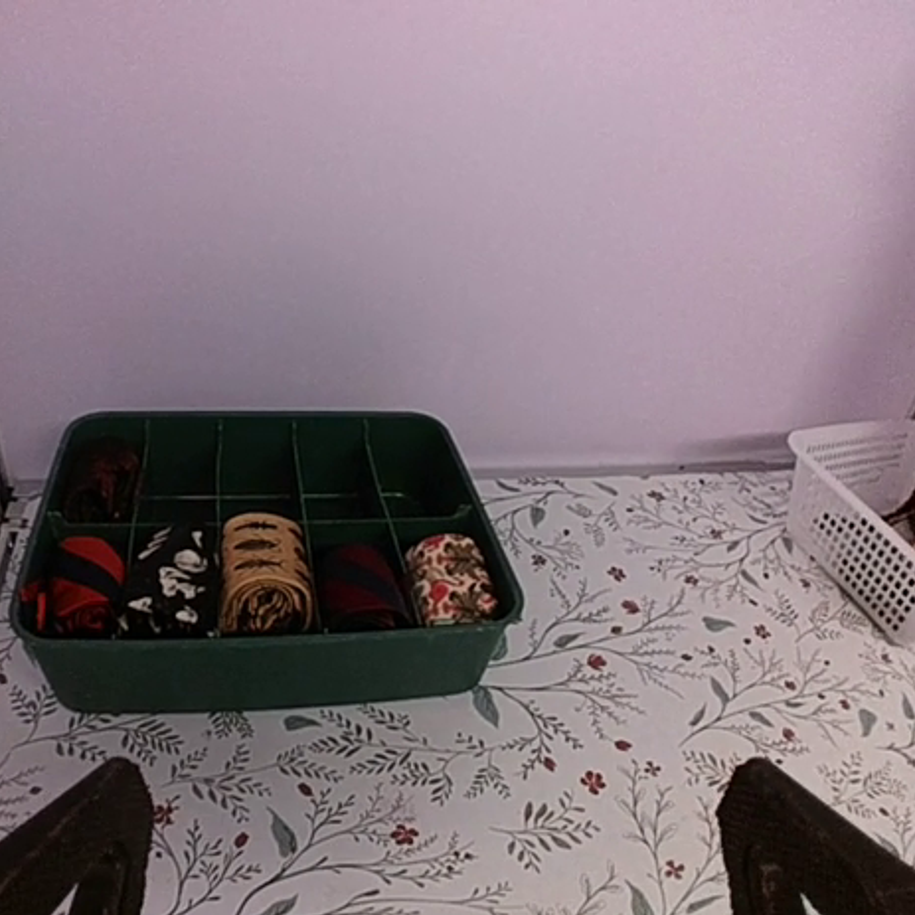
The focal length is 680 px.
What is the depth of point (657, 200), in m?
0.561
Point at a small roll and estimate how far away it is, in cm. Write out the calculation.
Pixel: (267, 591)
Edge pixels: (224, 574), (309, 574)
Size in pixels = 309 - 224 = 85 px
Physical size ≈ 5.2 cm
Distance = focal length · physical size / size in pixels = 680 · 5.2 / 85 = 41.6 cm
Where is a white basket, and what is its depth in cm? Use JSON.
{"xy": [860, 469], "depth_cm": 70.0}
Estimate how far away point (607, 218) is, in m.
0.560
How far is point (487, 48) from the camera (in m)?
0.448
